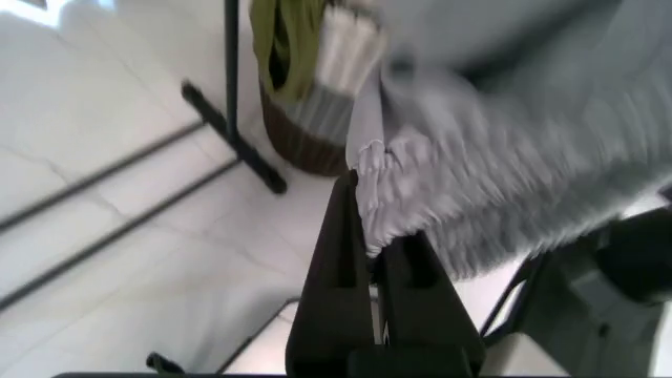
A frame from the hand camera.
Comparing how far the spot at (90,207) and the spot at (326,20) are from the camera, the nearer is the spot at (326,20).
From where the picture was taken, the spot at (174,189) is about 82.5 cm away.
In this image, the depth of the spot at (164,138) is roughly 88.1 cm.
The spot at (338,112) lies at roughly 70.4 cm from the camera.
The estimated depth of the spot at (134,249) from the camera is 73.8 cm.
The range from the camera to the spot at (210,285) is 74.9 cm.
The segment joining the spot at (134,249) and the spot at (90,207) has a length of 14.2 cm.
